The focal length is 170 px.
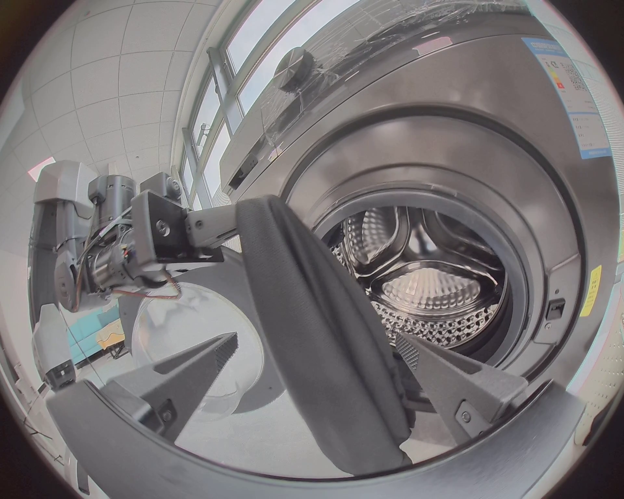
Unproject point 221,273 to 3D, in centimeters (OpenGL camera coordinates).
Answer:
(-16.2, -4.5, -28.1)

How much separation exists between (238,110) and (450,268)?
182.3 centimetres

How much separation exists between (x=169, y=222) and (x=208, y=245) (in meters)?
0.04

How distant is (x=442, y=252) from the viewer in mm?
365

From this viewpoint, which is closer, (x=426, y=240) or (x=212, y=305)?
(x=212, y=305)

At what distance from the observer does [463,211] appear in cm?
10.9

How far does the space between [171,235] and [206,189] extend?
279.4 centimetres

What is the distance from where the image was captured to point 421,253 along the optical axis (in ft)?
1.33

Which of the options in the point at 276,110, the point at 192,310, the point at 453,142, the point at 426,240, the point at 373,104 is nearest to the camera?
the point at 453,142

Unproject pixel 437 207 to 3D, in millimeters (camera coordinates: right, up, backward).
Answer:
(108, 35, -123)

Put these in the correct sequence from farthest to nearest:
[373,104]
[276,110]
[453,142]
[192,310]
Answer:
[192,310] > [276,110] > [373,104] > [453,142]

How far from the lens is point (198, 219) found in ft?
0.38

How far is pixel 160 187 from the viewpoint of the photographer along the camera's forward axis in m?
0.12

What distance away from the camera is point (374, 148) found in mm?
142

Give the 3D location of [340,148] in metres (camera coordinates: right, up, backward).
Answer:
(0.031, 0.106, -0.163)

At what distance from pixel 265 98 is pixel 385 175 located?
0.21 meters

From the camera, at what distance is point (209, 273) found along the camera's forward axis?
0.28 meters

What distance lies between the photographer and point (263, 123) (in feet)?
0.66

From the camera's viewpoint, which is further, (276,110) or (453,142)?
(276,110)

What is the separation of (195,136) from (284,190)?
119.41 inches

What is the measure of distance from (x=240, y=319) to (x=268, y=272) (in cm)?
23.5

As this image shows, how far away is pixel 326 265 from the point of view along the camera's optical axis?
0.12 metres

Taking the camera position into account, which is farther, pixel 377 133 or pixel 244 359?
pixel 244 359
